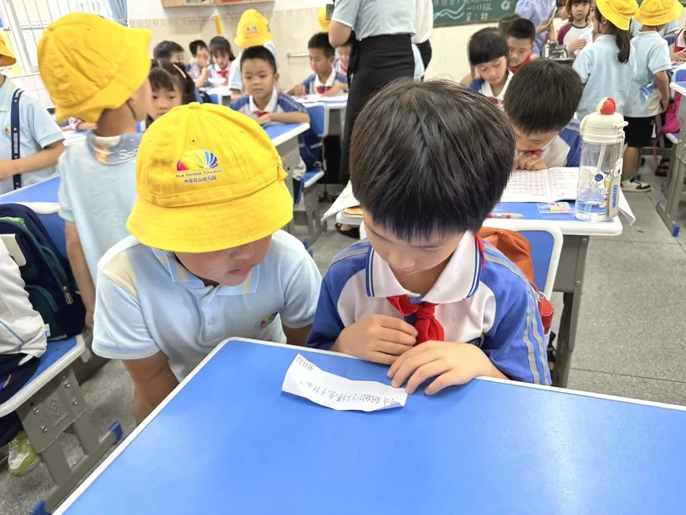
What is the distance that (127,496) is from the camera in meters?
0.53

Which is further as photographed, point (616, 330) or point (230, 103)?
point (230, 103)

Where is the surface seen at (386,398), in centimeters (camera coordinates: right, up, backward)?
(6, -19, -63)

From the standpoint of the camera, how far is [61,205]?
4.37 ft

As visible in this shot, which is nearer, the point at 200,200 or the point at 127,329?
the point at 200,200

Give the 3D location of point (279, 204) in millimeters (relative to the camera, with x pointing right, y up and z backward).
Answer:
(-102, 85, -755)

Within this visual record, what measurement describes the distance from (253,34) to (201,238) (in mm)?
4118

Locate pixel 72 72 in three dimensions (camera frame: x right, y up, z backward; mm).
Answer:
(-658, 448, -1143)

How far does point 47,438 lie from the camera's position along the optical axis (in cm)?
126

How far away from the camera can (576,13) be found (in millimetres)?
4456

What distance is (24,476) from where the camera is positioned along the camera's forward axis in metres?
1.47

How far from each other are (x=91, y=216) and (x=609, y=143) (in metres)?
1.45

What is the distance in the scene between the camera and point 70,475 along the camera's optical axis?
137 centimetres

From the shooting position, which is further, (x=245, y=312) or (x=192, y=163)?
(x=245, y=312)

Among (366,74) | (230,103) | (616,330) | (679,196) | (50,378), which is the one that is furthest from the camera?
(230,103)

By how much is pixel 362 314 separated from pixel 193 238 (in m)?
0.31

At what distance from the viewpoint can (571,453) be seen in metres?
0.54

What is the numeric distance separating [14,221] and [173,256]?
2.29ft

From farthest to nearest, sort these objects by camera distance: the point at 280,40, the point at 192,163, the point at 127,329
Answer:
1. the point at 280,40
2. the point at 127,329
3. the point at 192,163

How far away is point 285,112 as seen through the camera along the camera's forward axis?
2.85 m

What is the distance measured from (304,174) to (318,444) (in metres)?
2.31

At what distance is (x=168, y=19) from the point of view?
20.3ft

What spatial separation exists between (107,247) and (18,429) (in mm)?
514
